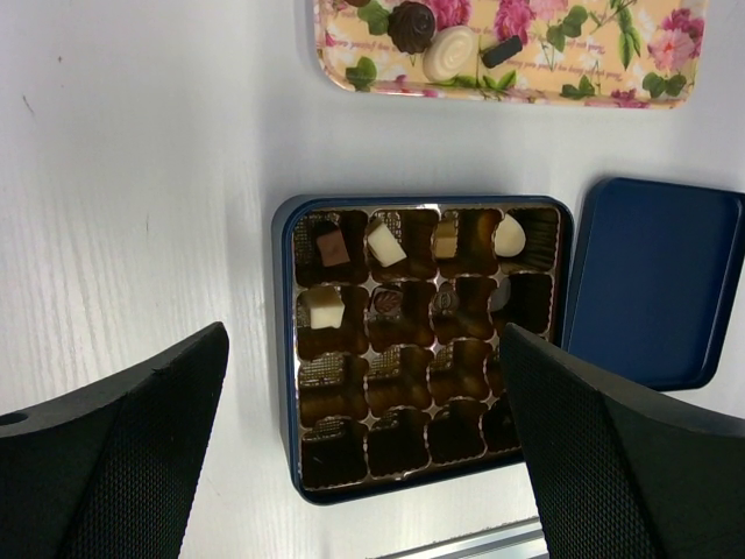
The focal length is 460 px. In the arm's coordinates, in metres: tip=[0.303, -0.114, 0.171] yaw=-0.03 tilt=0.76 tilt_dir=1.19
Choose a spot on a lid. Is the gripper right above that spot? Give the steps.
Lid: pixel (660, 247)
Where the gripper would land: (304, 283)
Offset right in the picture ≈ 0.317 m
Offset up in the picture ≈ 0.008 m
Picture right, in the arm's axes = (cos(yaw), sin(yaw)) = (cos(-0.03), sin(-0.03)) = (1.000, -0.030)
Picture up, in the arm's axes = (-sin(yaw), cos(yaw)) = (0.030, 1.000)
Move = offset right × picture right + offset up × picture up = 0.317 × (1.000, -0.030) + 0.008 × (0.030, 1.000) = (0.317, -0.002) m
Goal = tip + move = (0.303, -0.114) + (0.317, -0.002) = (0.620, -0.116) m
Length of the move = √(0.317² + (-0.002)²) = 0.317 m
Lined up (within 0.02 m)? 0.317 ≥ 0.02, so no
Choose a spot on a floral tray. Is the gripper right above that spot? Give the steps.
Floral tray: pixel (594, 52)
Where the gripper would land: (304, 283)
Offset right in the picture ≈ 0.220 m
Offset up in the picture ≈ 0.152 m
Picture right, in the arm's axes = (cos(yaw), sin(yaw)) = (cos(-0.03), sin(-0.03)) = (1.000, -0.030)
Picture up, in the arm's axes = (-sin(yaw), cos(yaw)) = (0.030, 1.000)
Move = offset right × picture right + offset up × picture up = 0.220 × (1.000, -0.030) + 0.152 × (0.030, 1.000) = (0.225, 0.145) m
Goal = tip + move = (0.303, -0.114) + (0.225, 0.145) = (0.528, 0.031) m
Length of the move = √(0.225² + 0.145²) = 0.268 m
Lined up (within 0.02 m)? 0.268 ≥ 0.02, so no
